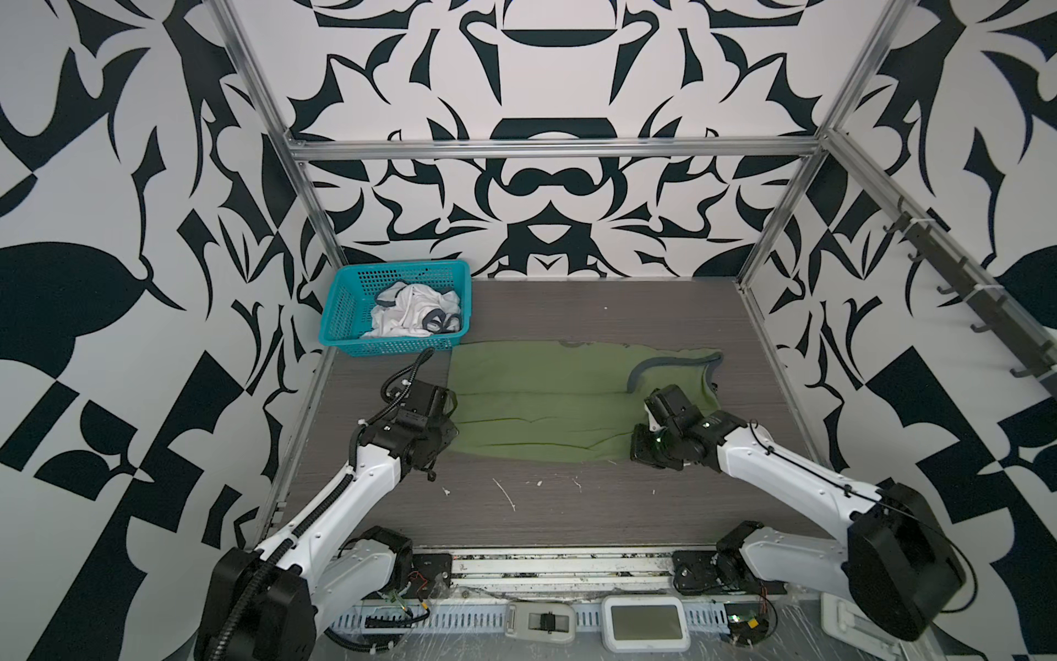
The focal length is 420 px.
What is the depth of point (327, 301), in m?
1.05
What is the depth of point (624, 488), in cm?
85.6
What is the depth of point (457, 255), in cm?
121.4
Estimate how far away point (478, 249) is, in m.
1.20
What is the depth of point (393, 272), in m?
1.26
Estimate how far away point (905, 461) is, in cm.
72.2
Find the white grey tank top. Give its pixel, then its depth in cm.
(401, 309), 103.5 cm
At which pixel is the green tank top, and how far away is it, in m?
(530, 401), 0.962 m
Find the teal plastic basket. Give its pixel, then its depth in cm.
(383, 309), 107.7 cm
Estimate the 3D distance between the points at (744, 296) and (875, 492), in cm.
88.4
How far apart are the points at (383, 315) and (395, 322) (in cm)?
6.8
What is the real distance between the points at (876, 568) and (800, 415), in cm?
67.0
